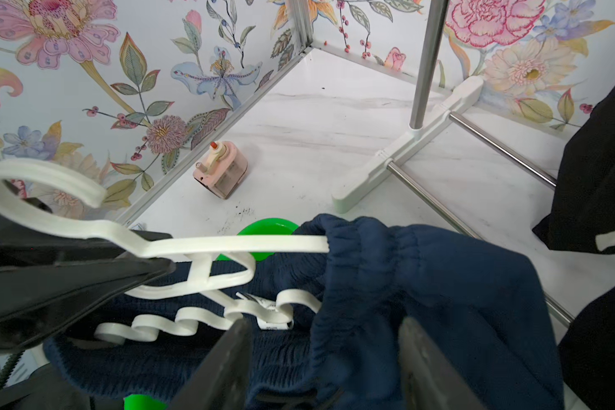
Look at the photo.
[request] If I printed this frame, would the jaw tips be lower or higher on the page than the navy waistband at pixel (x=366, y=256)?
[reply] lower
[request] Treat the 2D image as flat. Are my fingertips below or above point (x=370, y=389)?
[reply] above
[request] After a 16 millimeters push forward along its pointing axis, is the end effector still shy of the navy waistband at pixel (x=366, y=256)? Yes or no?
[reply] yes
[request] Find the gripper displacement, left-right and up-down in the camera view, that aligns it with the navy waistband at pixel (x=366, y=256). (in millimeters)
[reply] right: 18 millimeters, up: 2 millimeters
